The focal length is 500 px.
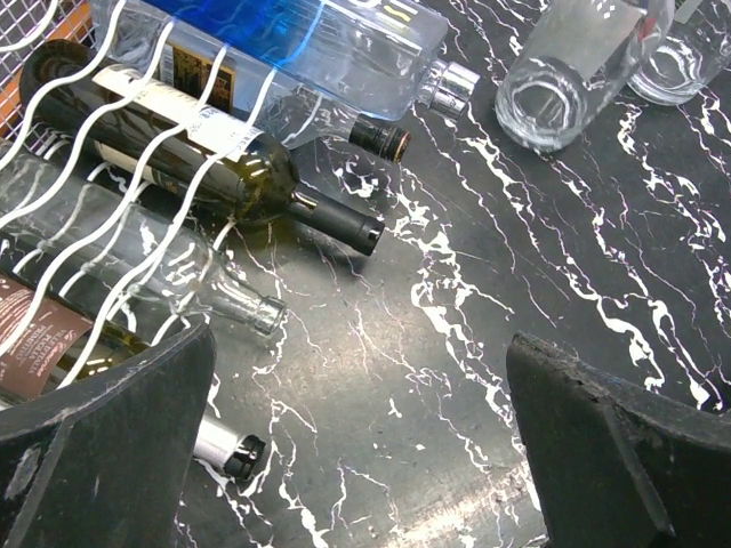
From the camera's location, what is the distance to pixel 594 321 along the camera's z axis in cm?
43.4

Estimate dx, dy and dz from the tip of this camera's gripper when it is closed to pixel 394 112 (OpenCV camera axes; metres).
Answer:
(0.022, -0.124, 0.174)

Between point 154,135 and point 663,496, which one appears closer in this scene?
point 663,496

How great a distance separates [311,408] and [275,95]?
0.783 feet

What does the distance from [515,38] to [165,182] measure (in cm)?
40.9

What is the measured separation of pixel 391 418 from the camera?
1.253ft

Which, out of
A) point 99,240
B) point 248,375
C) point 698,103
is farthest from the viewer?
point 698,103

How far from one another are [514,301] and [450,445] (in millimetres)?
136

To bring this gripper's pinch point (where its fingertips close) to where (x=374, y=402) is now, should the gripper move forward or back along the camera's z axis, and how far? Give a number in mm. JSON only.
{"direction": "forward", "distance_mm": 236}

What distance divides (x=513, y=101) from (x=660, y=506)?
0.469 metres

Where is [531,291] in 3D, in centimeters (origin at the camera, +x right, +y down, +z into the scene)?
(14.7, 1.6, 43.6)

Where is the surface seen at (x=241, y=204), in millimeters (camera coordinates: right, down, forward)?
(-93, -52, 370)

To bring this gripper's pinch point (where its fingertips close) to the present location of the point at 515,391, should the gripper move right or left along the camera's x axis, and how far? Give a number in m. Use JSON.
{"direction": "right", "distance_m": 0.046}

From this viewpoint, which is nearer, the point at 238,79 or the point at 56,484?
the point at 56,484

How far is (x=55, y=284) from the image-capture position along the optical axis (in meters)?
0.386

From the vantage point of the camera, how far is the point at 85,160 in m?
0.432

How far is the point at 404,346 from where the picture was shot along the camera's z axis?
1.326 feet

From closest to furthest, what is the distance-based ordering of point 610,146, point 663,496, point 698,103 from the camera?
1. point 663,496
2. point 610,146
3. point 698,103

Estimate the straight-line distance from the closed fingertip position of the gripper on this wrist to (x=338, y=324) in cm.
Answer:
25.6

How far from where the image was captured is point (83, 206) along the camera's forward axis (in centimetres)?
34.8

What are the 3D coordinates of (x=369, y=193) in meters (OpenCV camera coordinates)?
(0.004, -0.073, 0.451)

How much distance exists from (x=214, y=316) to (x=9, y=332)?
137mm

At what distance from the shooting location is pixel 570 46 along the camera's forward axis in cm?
41.4

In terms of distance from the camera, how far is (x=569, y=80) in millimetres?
432

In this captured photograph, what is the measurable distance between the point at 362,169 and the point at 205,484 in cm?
29.3

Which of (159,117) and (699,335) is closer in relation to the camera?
(159,117)

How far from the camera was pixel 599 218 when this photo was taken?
0.473 meters
